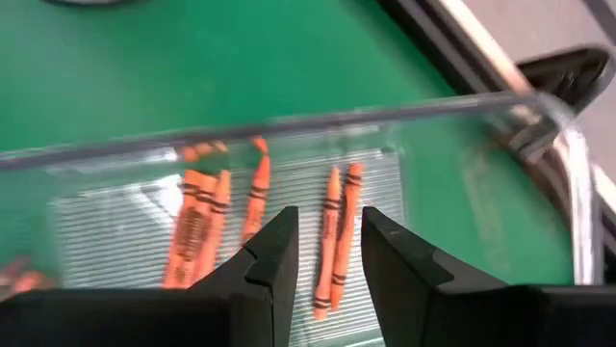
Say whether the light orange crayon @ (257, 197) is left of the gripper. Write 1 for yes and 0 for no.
1
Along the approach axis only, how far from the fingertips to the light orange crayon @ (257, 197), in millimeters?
Estimated 68 mm.
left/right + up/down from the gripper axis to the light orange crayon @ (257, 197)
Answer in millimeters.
The gripper should go 38 mm left and 22 mm down.
